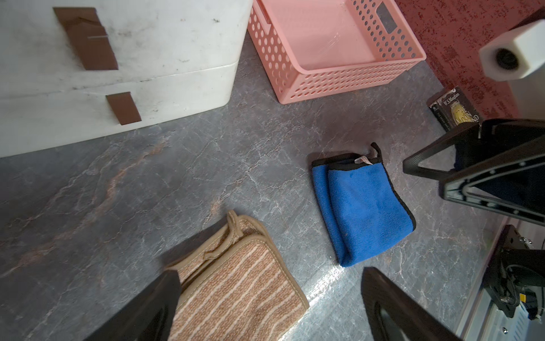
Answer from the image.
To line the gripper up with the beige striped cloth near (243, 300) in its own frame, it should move 3.0 cm left and 12.7 cm down.
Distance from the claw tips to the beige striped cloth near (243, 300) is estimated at 14.5 cm.
